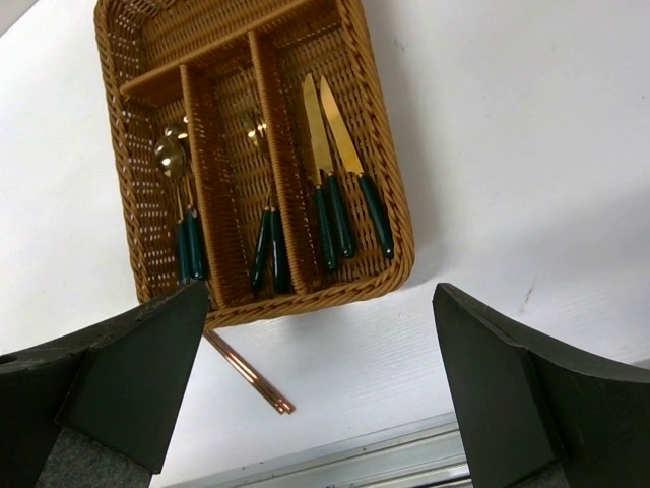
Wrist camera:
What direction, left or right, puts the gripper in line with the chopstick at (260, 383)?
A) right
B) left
B) left
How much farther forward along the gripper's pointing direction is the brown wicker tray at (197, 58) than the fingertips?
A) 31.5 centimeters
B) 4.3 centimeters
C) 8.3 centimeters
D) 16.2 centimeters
A) 31.5 centimeters
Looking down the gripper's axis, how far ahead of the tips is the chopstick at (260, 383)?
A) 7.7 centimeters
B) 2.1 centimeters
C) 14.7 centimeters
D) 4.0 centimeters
A) 7.7 centimeters
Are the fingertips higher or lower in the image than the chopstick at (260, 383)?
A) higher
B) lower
A) higher
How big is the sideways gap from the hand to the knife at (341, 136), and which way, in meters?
right: 0.012 meters
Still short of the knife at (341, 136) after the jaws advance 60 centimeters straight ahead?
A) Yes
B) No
B) No
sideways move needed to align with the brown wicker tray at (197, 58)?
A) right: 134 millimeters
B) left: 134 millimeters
B) left: 134 millimeters
